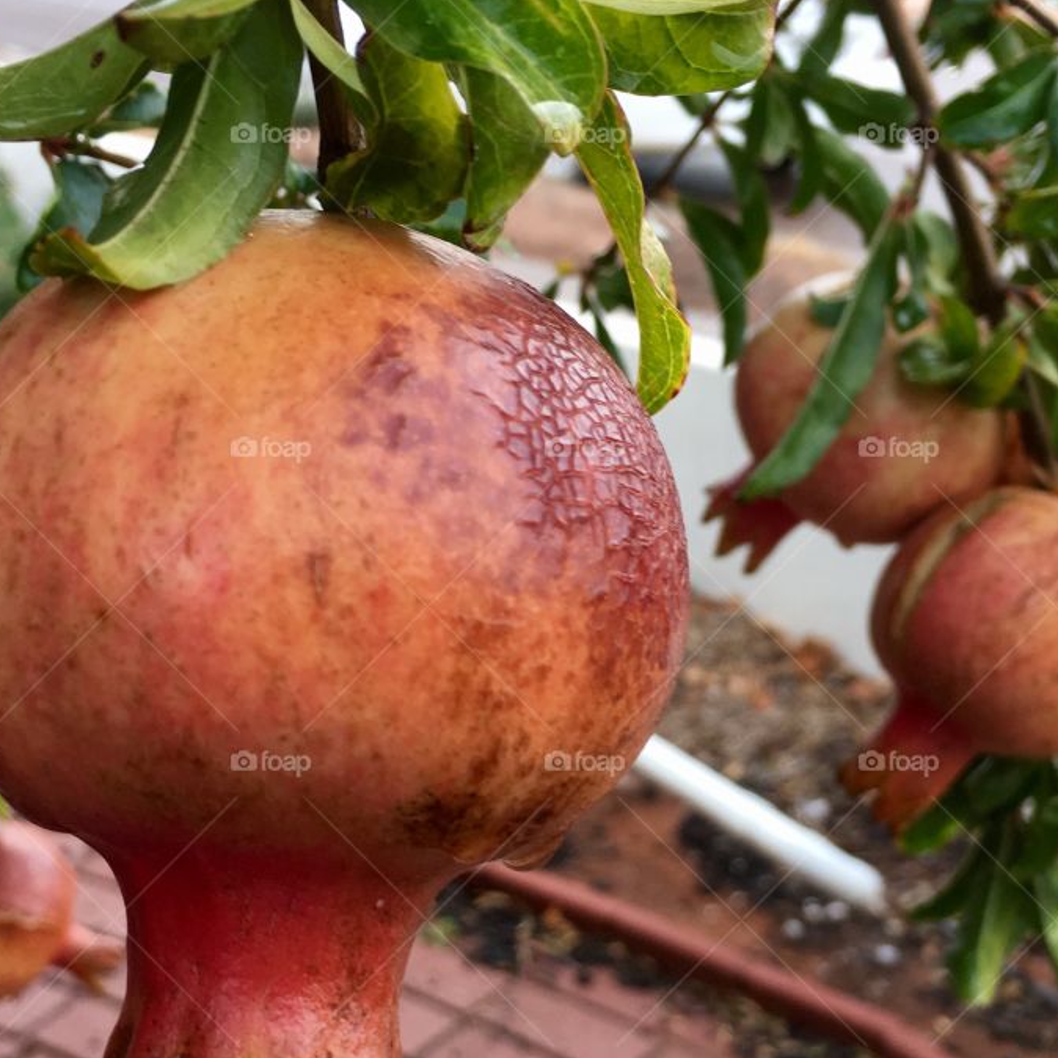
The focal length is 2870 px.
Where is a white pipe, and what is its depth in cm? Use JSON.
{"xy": [763, 826], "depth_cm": 281.7}
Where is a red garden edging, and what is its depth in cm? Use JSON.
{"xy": [867, 1028], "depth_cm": 257.9}
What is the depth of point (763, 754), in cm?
312.4
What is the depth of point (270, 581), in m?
1.152
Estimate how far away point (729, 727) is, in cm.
318.7
